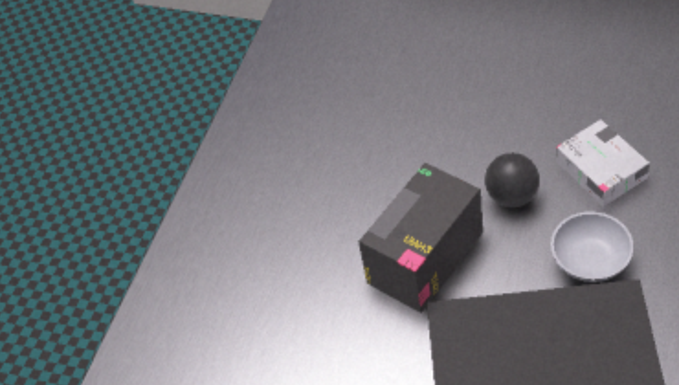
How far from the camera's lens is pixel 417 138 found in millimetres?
1399

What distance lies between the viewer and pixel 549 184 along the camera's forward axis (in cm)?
133.0

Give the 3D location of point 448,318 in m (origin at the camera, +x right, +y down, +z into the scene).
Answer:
(0.114, 0.130, 1.215)

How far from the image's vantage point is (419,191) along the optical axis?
4.091 feet

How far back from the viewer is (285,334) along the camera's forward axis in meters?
1.255

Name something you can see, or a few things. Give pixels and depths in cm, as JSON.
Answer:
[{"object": "box", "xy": [602, 162], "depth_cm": 130.3}, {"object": "ball", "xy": [512, 180], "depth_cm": 127.1}, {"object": "bowl", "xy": [591, 246], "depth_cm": 126.5}]

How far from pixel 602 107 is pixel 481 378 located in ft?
1.328

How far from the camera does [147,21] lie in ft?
8.497

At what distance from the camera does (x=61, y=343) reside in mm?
2099

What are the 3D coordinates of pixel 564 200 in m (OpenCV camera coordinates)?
(0.255, 0.010, 1.313)

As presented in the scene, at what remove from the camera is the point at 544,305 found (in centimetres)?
120.9

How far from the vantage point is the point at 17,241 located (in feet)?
7.394
